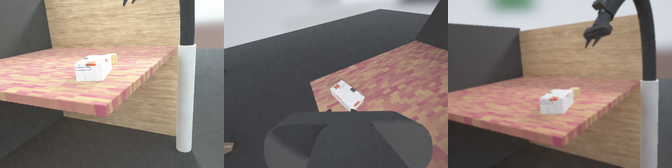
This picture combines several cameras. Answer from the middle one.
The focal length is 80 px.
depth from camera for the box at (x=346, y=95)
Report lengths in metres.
0.36
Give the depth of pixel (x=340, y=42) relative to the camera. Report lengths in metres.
2.23
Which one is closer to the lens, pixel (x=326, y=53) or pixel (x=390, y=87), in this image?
pixel (x=390, y=87)
